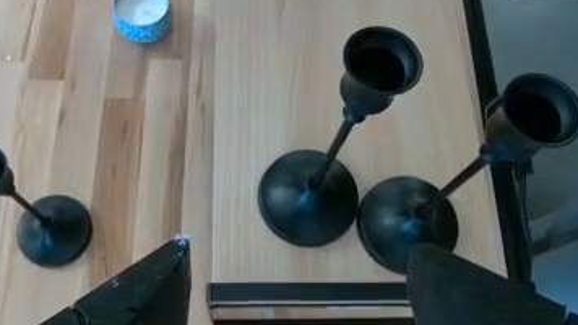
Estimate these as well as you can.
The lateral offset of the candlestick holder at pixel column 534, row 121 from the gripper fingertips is 10.7 cm right.
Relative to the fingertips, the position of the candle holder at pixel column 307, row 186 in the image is higher.
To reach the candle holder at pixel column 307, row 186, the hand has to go right.
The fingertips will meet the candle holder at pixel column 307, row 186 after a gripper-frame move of 2.6 cm right, 6.5 cm down and 23.0 cm forward.
